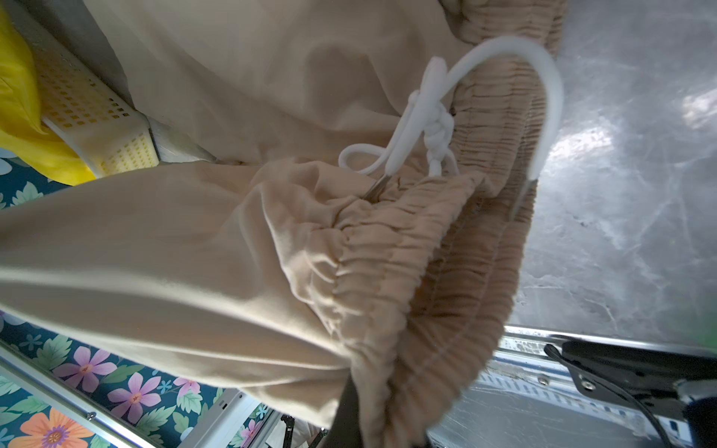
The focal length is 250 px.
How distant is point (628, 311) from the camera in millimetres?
184

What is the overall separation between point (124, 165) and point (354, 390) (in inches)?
22.01

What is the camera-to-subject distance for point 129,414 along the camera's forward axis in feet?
1.90

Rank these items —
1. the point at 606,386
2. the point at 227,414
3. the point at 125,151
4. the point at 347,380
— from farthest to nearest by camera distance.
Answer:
1. the point at 227,414
2. the point at 125,151
3. the point at 606,386
4. the point at 347,380

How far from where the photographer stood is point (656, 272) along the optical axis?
158 millimetres

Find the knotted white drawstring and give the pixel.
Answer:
(427, 116)

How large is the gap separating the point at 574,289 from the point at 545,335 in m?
0.07

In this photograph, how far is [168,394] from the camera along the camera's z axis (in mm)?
633

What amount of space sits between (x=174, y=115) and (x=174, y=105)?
0.01 m

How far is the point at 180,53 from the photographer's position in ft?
0.82

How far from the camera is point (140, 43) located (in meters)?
0.26

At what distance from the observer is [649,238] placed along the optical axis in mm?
148

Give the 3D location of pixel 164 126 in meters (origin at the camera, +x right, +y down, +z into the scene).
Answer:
(-0.332, -0.133, 0.393)

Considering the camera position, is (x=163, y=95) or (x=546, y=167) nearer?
(x=546, y=167)

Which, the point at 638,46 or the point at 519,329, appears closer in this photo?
the point at 638,46

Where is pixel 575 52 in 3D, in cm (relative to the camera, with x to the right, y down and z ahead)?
(9.4, -7.3, 11.8)

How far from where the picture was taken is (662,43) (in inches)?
4.07

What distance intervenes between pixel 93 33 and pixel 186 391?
74.6 cm
